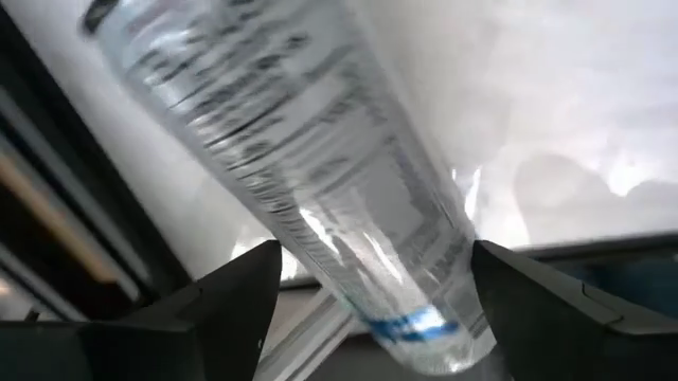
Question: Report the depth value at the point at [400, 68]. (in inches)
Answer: 4.4

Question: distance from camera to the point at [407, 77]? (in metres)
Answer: 0.115

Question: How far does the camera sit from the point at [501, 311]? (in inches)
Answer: 3.5

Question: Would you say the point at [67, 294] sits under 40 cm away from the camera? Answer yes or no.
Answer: Yes

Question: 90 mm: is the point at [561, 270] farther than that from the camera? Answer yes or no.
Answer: Yes

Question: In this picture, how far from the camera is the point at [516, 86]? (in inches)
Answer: 4.6

